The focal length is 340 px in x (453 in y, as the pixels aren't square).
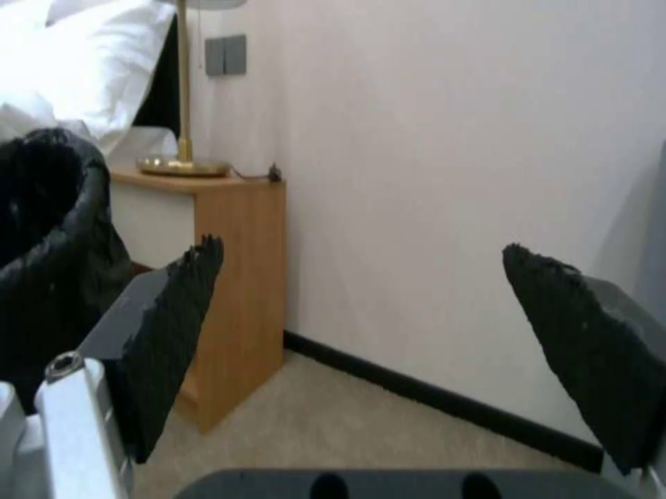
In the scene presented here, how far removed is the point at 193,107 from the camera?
122.7cm

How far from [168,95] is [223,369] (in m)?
0.790

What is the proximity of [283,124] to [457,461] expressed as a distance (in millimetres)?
845

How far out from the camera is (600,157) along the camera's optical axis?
0.688m

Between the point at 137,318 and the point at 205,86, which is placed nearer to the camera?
the point at 137,318

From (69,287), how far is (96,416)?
30.5 cm

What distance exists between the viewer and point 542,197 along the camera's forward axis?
747mm

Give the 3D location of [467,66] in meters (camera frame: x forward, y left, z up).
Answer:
(0.791, -0.315, 0.324)

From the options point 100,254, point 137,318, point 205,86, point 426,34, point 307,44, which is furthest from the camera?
point 205,86

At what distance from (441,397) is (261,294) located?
0.533m

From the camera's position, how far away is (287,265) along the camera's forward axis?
3.630ft

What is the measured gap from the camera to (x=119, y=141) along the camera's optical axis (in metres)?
0.989

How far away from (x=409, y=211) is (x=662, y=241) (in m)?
0.487

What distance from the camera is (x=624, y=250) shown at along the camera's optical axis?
0.687 metres

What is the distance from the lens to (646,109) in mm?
646

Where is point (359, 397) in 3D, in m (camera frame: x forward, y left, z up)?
(0.945, -0.074, -0.310)

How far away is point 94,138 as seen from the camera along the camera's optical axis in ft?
3.066

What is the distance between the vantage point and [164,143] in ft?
3.812

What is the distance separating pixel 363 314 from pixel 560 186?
0.545 metres

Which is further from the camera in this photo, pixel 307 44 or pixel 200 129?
pixel 200 129

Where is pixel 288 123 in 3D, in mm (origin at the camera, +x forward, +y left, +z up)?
(1047, 140, 296)

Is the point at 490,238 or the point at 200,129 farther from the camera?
the point at 200,129

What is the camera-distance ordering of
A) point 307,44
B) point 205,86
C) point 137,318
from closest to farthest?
point 137,318
point 307,44
point 205,86
